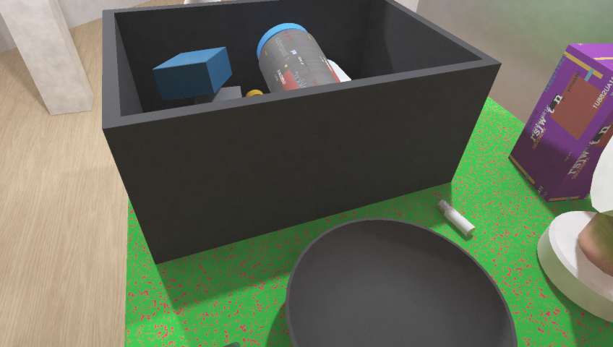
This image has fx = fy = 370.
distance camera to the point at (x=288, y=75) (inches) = 16.0
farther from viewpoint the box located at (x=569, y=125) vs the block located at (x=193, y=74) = box
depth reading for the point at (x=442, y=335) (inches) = 13.1
